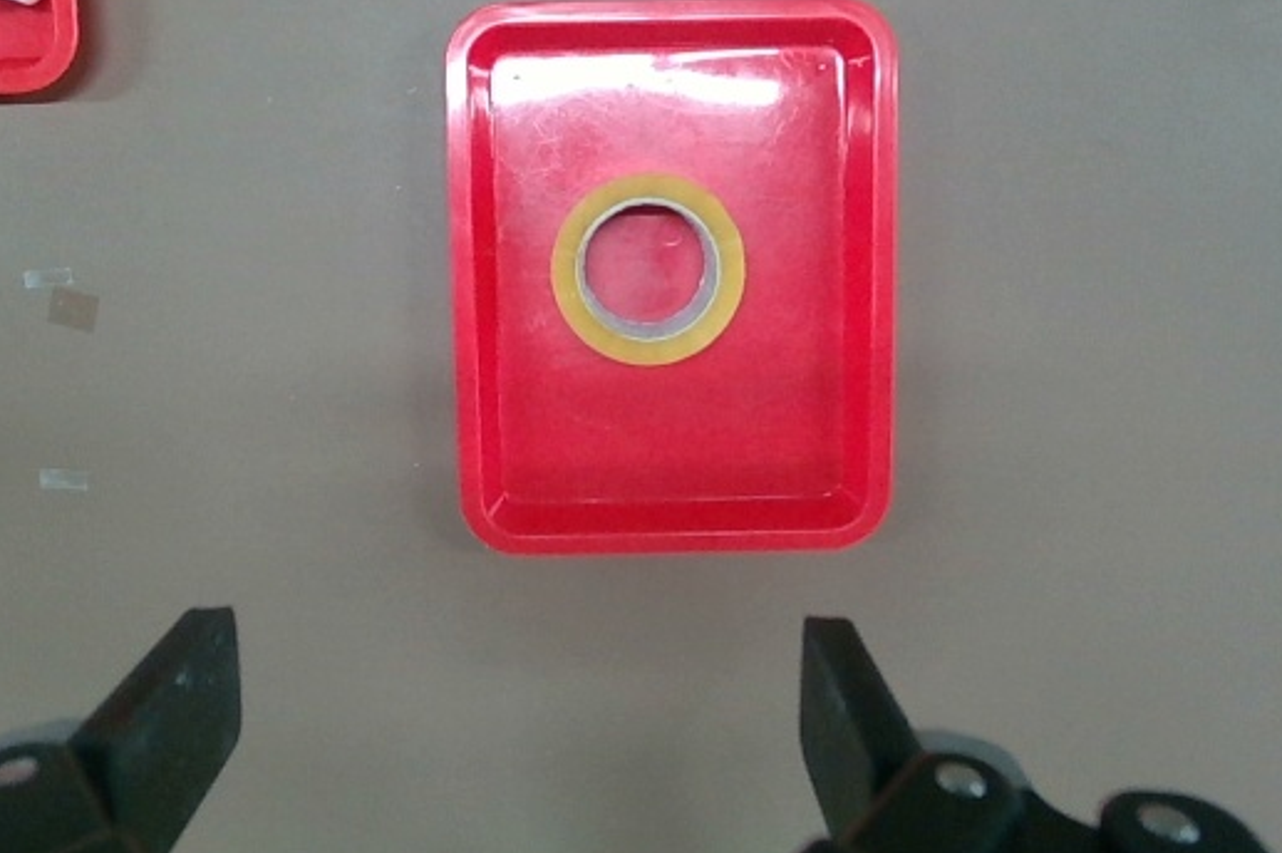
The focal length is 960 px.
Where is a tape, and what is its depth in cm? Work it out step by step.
Location: (648, 345)
Edges: (551, 270), (745, 270)
Span in the image = 745 - 551 = 194 px
Real span ≈ 11.6 cm
Distance from the camera = focal length * real span / span in the image = 960 * 11.6 / 194 = 57.4 cm
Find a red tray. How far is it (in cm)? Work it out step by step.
Location: (742, 435)
Edges: (670, 0), (679, 548)
Span in the image = sqrt((679 - 670)^2 + (548 - 0)^2) = 548 px
Real span ≈ 32.8 cm
Distance from the camera = focal length * real span / span in the image = 960 * 32.8 / 548 = 57.5 cm
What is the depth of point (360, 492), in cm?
62.0
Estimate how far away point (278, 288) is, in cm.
60.6
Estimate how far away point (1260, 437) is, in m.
0.609
